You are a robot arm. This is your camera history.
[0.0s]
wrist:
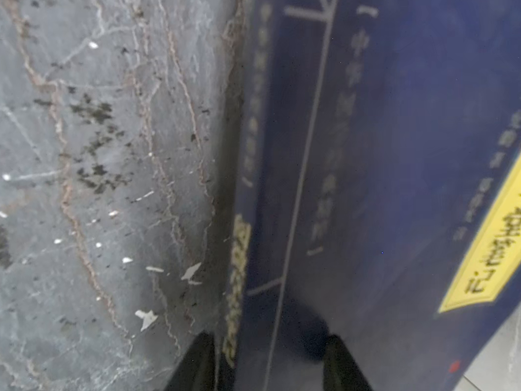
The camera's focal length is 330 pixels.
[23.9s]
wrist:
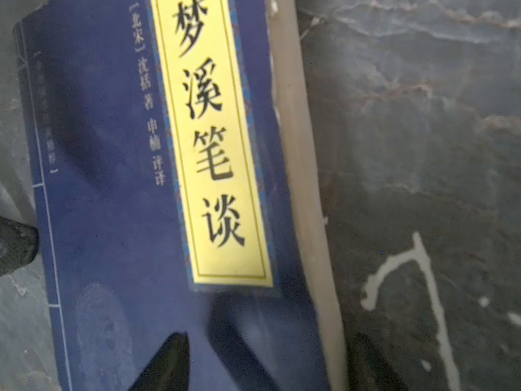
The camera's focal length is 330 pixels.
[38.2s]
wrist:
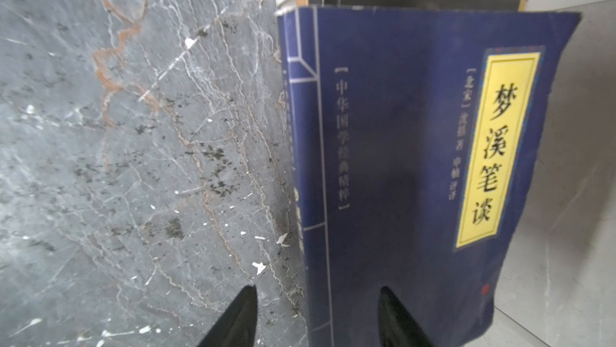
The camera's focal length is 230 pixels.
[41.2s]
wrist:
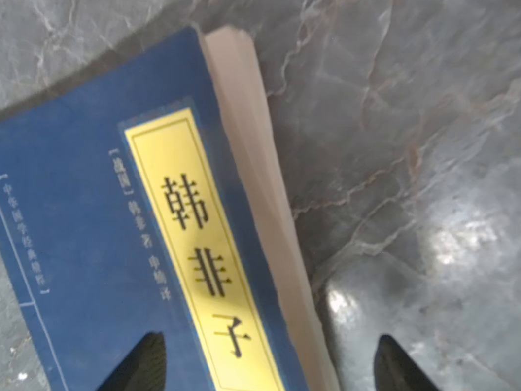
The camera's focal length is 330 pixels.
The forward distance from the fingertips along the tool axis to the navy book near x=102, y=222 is 0.034 m.
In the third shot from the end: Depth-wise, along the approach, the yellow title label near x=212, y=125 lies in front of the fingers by 0.027 m.
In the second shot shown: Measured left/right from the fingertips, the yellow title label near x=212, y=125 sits 0.014 m to the left.
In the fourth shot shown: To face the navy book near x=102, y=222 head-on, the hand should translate 0.056 m to the left and 0.017 m up.
